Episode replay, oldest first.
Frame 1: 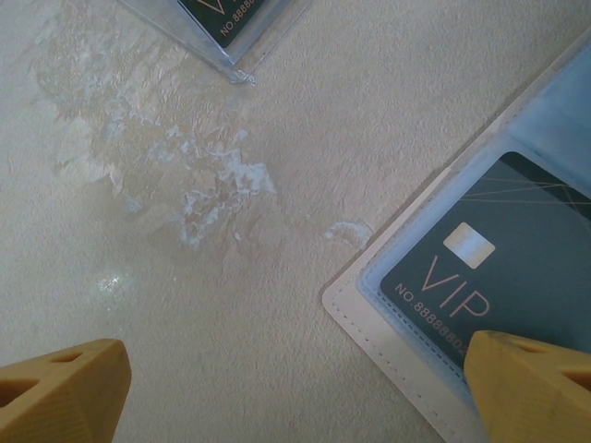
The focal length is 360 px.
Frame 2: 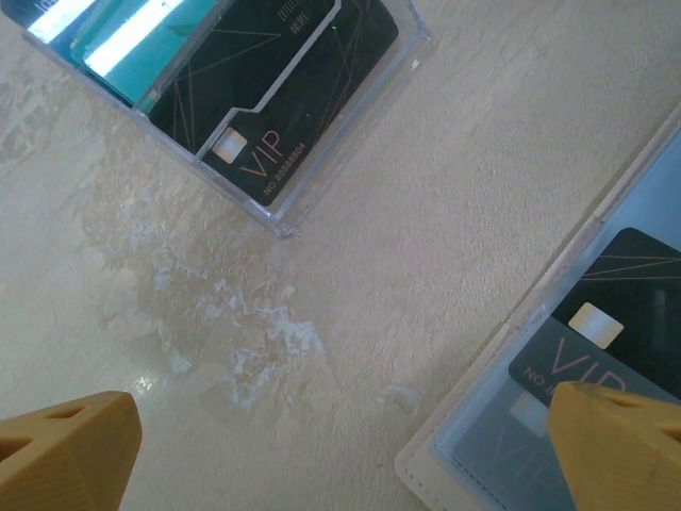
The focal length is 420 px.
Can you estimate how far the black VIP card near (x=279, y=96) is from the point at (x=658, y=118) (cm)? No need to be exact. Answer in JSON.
{"estimate_cm": 13}
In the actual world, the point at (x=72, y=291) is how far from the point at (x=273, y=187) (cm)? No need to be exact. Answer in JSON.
{"estimate_cm": 12}
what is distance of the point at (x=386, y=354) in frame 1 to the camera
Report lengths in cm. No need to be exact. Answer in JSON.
{"estimate_cm": 11}
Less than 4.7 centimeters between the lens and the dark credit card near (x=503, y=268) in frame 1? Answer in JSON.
{"estimate": false}
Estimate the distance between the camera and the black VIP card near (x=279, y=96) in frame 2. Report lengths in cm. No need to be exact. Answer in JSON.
{"estimate_cm": 15}
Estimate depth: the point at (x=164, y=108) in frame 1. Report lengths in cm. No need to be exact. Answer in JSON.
{"estimate_cm": 15}
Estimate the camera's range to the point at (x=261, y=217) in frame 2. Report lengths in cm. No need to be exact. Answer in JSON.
{"estimate_cm": 17}
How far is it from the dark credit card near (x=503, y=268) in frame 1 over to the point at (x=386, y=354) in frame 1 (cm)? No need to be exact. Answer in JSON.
{"estimate_cm": 4}
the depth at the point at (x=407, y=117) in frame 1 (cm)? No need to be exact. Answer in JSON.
{"estimate_cm": 12}
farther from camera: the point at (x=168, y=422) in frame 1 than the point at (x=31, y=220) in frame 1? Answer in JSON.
{"estimate": false}
